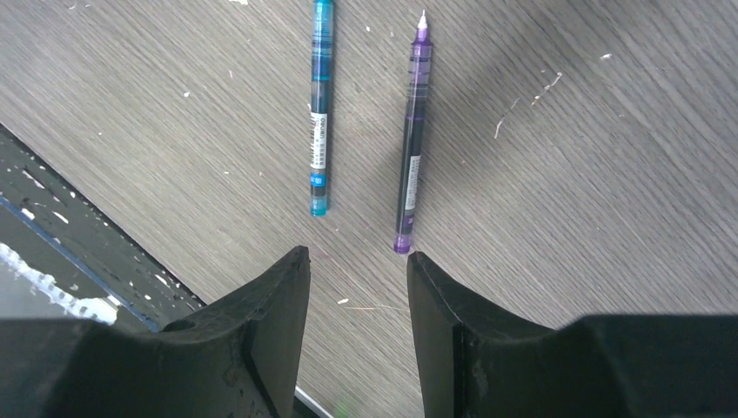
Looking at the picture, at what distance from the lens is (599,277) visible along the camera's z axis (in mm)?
199

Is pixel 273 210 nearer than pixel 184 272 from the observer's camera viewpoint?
Yes

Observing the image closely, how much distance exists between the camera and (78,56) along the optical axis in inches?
8.75

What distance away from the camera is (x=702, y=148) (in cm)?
16.1

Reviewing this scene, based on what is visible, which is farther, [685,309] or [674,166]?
[685,309]

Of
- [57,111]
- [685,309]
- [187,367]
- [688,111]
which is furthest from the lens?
[57,111]

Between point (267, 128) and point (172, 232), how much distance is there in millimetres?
115

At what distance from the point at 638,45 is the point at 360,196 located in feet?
0.468

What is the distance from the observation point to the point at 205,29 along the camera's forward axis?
195mm

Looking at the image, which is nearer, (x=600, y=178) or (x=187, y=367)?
(x=187, y=367)

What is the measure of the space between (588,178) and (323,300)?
0.173 meters

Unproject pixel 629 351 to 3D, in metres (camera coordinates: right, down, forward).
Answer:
(0.023, 0.012, 0.032)

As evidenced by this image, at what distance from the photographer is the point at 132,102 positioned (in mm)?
227

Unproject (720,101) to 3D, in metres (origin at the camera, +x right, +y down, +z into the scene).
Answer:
(0.146, -0.046, 0.153)

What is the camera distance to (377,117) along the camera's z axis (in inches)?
7.58

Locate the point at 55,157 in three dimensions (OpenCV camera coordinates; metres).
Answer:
(-0.219, -0.040, 0.263)

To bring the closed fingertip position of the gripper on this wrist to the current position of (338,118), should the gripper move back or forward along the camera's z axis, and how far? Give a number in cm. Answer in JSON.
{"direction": "forward", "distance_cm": 4.9}

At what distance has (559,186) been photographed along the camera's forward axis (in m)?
0.184

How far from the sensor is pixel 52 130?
0.253m

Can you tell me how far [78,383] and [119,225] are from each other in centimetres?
28.8

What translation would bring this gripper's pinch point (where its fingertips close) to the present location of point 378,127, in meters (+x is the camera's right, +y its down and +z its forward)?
(0.010, -0.062, 0.045)

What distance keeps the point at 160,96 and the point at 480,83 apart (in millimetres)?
180

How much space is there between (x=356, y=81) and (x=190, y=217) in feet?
0.491

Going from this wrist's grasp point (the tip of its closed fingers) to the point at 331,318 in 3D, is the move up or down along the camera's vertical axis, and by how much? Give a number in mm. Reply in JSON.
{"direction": "down", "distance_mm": 55}

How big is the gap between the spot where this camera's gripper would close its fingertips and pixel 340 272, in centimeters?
9.5

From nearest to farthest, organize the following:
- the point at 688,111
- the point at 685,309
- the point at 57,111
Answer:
the point at 688,111
the point at 685,309
the point at 57,111

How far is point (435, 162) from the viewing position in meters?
0.195
